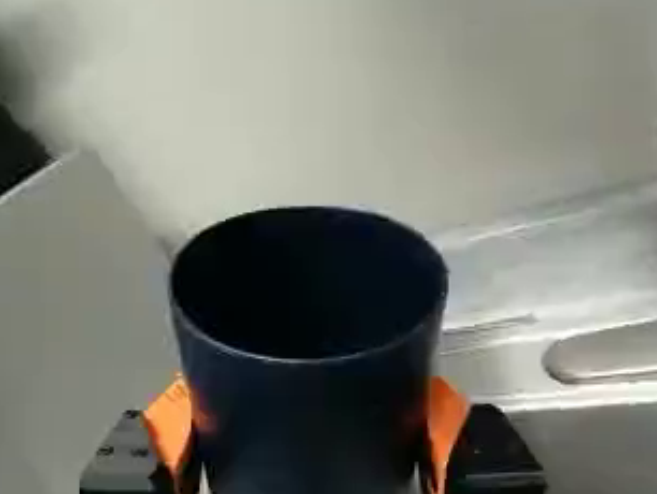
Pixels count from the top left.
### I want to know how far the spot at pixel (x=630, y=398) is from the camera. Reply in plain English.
The scene depth at the spot at pixel (x=630, y=398) is 15.2 inches.

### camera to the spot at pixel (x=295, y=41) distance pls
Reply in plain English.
In this image, the depth of the spot at pixel (x=295, y=41) is roughly 18.5 inches.

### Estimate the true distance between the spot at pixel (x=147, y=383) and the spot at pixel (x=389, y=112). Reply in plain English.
The estimated distance from the spot at pixel (x=389, y=112) to the spot at pixel (x=147, y=383) is 13.8 inches.

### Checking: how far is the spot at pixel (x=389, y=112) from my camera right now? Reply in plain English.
Looking through the camera, the spot at pixel (x=389, y=112) is about 18.9 inches away.

